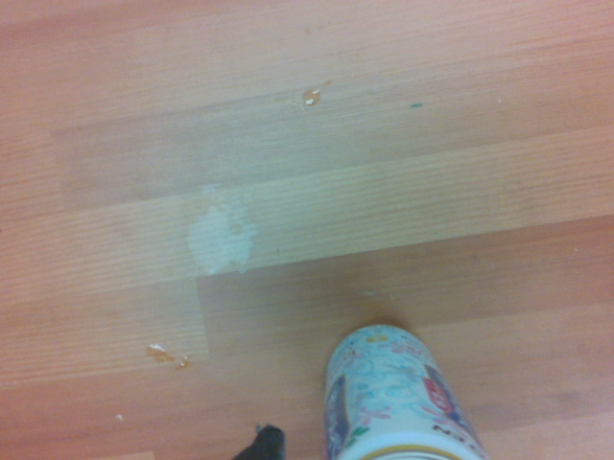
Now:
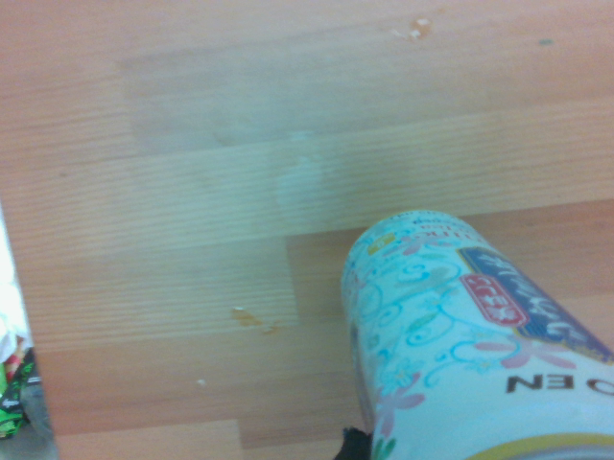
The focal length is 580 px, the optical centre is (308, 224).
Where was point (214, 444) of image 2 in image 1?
out of view
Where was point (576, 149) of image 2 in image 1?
[446, 193]
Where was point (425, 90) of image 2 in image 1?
[314, 146]
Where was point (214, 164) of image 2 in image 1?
[132, 215]
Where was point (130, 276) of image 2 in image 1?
[58, 318]
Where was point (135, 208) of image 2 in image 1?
[62, 256]
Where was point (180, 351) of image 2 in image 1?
[103, 388]
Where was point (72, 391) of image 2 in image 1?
[5, 428]
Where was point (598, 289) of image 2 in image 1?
[477, 318]
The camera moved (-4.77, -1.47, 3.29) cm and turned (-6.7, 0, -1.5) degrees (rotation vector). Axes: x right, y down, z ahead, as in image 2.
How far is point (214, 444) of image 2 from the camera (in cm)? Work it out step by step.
Same point in image 1: out of view, so can't triangulate
Depth: about 29.1 cm
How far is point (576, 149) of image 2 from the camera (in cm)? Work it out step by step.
Same point in image 1: (446, 193)
Lens distortion: small
Corrected for the turn = (446, 193) rotated by (6.7, 0, 1.5) degrees = (449, 128)
Parallax in x = 449 - 576 = -127 px
Pixels from centre = 449 - 308 = 141 px
Depth = (focal length * move right - pixels from centre * move ahead) / parallax = (580 * (-4.77) - 141 * 3.29) / (-127) = (-2766.6 - 463.89) / (-127) = -3230.49 / (-127) = 25.4 cm
